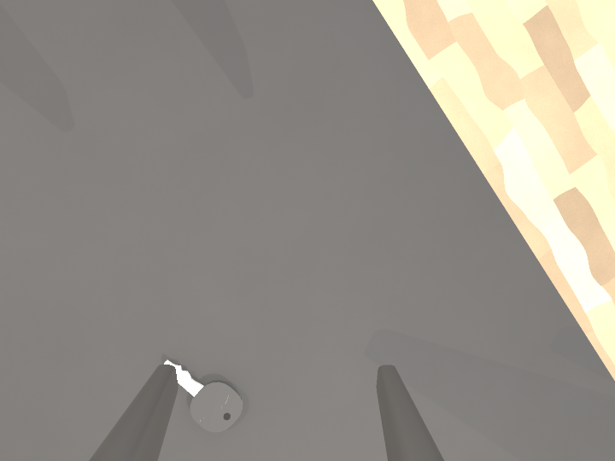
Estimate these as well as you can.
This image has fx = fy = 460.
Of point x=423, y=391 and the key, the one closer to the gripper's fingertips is the key.
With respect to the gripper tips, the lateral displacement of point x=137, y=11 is 7.3 cm left.
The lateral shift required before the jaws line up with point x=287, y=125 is 0.1 cm right.
